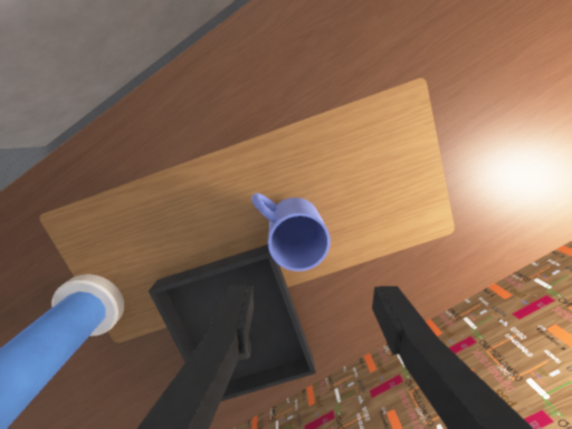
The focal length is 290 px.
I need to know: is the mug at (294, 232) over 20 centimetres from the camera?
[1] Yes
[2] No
[1]

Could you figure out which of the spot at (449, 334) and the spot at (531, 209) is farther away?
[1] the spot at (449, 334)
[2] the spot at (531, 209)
[1]

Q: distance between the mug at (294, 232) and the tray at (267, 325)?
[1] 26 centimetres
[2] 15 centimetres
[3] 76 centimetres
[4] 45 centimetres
[2]

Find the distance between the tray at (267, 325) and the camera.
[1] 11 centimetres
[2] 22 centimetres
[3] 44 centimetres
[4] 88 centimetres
[3]

